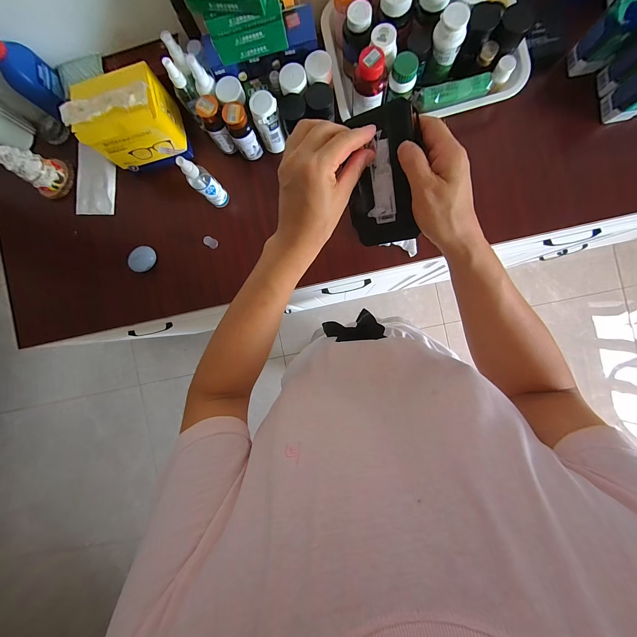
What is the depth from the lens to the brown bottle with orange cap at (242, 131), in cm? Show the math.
Edges: (229, 102), (255, 160)
Real size across the view ≈ 12.0 cm
Apparent size = √((255 − 229)² + (160 − 102)²) = 64 px
Focal length ≈ 270 px
Depth = focal length × real size / apparent size = 270 × 12.0 / 64 = 50.6 cm
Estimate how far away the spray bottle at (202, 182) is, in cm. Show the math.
Edges: (176, 157), (226, 206)
Real size across the view ≈ 12.9 cm
Apparent size = √((226 − 176)² + (206 − 157)²) = 70 px
Depth = focal length × real size / apparent size = 270 × 12.9 / 70 = 49.8 cm
